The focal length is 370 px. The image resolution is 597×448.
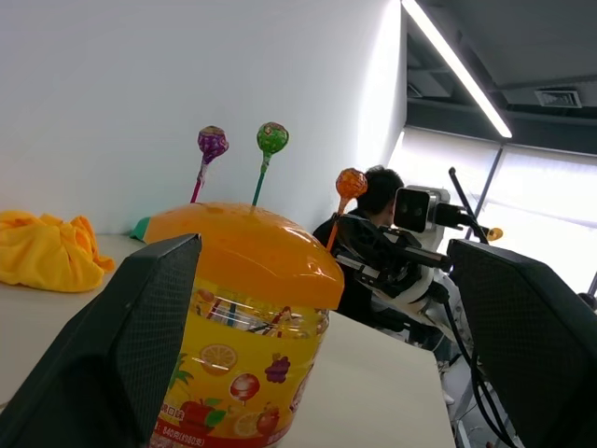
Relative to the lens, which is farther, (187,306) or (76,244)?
(76,244)

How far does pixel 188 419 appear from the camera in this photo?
208 millimetres

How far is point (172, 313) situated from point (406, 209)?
372mm

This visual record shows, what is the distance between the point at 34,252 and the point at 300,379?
19.99 inches

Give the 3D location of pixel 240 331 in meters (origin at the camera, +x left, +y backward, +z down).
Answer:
(0.030, -0.203, 0.058)

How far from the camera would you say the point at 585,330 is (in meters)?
0.059

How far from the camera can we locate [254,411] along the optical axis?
0.699 ft

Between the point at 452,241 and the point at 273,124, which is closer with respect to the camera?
the point at 452,241

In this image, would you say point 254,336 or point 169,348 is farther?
point 254,336

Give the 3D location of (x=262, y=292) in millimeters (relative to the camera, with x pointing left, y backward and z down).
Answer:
(18, -202, 37)

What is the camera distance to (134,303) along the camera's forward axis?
63 millimetres

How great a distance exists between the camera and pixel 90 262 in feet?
1.914

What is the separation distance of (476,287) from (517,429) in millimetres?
30

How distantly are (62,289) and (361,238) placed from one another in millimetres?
456

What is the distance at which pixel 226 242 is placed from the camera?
0.681 ft

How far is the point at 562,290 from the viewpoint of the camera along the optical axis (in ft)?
0.218

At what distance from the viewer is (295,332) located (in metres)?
0.212

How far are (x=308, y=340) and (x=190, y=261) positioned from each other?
0.143 meters

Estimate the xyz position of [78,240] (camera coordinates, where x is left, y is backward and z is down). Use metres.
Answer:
(0.371, -0.634, 0.026)

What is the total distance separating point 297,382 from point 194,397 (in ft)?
0.203

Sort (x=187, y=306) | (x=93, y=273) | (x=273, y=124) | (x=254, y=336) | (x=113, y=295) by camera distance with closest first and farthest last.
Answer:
(x=113, y=295), (x=187, y=306), (x=254, y=336), (x=273, y=124), (x=93, y=273)

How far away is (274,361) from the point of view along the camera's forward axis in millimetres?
210

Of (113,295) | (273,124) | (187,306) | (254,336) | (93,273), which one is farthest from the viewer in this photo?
(93,273)
